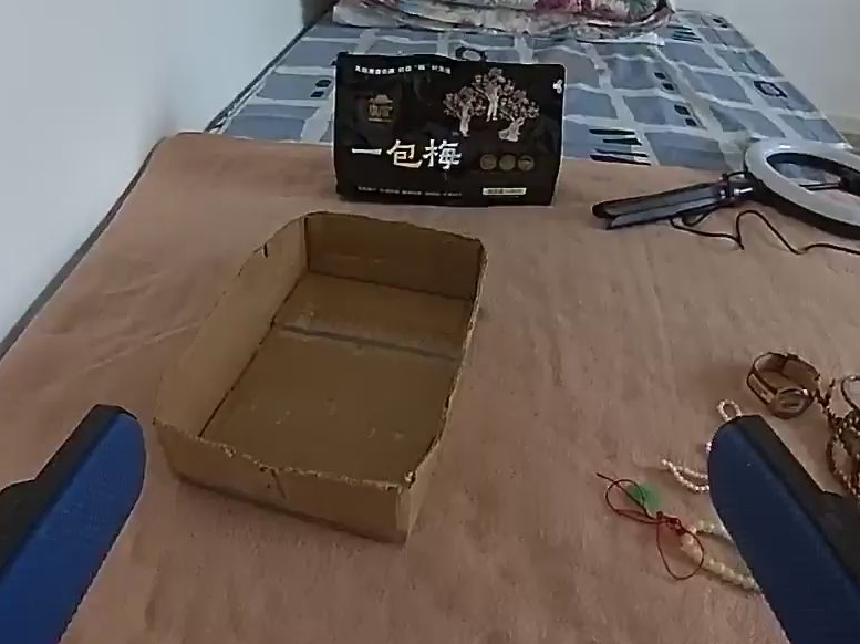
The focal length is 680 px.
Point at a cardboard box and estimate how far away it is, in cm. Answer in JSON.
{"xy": [309, 394], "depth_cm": 47.0}
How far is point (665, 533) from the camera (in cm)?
37.4
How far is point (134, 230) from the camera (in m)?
0.646
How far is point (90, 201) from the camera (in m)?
0.646
